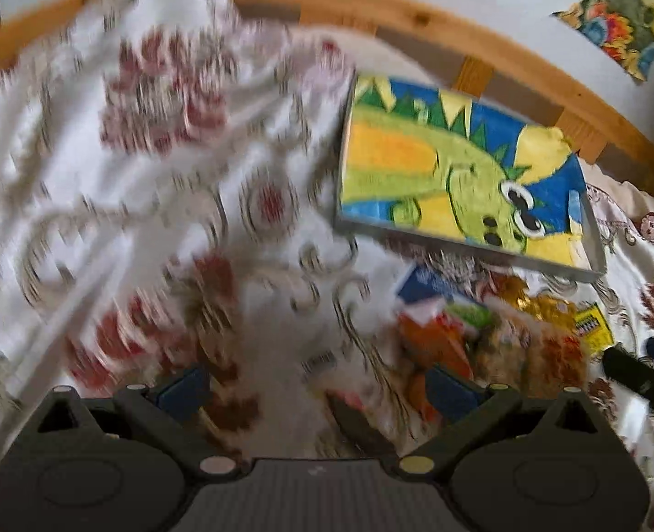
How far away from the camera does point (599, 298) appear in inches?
12.95

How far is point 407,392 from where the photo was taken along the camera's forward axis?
0.24 m

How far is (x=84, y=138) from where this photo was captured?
23.3 centimetres

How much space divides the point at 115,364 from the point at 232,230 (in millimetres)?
129

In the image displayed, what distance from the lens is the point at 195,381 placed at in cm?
11.5

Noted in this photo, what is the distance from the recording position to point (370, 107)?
41.8 centimetres

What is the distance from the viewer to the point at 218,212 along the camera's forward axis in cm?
24.5

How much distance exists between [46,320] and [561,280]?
50.3cm

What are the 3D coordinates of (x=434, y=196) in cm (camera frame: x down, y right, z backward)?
(-8.0, 12.2, -36.9)

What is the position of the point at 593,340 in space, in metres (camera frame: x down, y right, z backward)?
(0.078, 0.304, -0.290)

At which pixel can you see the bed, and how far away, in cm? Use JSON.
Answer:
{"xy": [86, 205], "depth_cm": 23.2}

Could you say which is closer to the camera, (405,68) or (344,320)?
(344,320)

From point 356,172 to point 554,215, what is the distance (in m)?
0.28

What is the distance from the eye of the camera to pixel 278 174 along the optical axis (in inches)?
12.19

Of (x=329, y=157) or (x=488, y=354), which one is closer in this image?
(x=488, y=354)

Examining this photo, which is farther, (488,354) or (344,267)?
(344,267)

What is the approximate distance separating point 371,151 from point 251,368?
0.28 meters

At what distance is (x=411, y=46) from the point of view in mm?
425
